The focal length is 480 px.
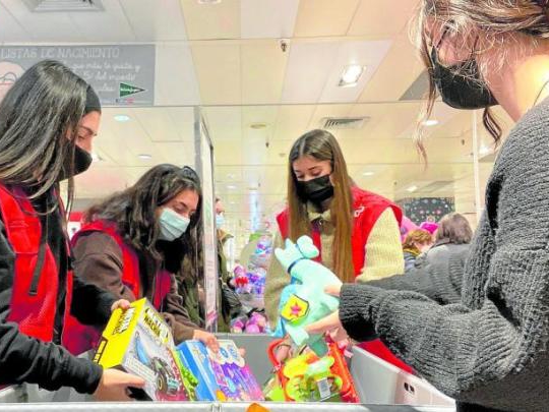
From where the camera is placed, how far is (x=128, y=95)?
396 centimetres

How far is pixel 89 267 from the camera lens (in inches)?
58.0

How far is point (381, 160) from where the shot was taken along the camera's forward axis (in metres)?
7.84

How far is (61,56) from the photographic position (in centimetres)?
389

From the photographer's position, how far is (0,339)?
829 mm

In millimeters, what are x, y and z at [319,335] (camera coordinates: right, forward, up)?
(98, 1046, -280)

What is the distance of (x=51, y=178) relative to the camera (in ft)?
3.45

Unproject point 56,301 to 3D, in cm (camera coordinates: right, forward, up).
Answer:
(-48, 107, -21)

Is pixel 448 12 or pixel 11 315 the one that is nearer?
pixel 448 12

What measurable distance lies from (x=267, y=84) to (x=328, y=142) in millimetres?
3608

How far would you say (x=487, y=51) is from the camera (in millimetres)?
638

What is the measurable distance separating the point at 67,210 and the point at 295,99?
4.52 metres

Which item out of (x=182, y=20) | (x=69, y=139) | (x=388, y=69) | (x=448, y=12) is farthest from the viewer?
(x=388, y=69)

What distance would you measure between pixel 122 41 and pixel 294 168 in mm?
3123

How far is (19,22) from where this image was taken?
3.88 m

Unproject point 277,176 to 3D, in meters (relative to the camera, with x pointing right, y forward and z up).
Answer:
(0.05, 8.67, 0.53)

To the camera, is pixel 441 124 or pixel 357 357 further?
pixel 441 124

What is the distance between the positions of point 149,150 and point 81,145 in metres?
6.04

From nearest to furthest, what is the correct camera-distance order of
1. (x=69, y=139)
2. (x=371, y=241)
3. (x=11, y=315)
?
(x=11, y=315) → (x=69, y=139) → (x=371, y=241)

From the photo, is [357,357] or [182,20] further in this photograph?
[182,20]

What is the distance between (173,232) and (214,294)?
1.25 feet

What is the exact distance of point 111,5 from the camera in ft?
12.0

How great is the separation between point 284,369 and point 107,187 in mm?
5936
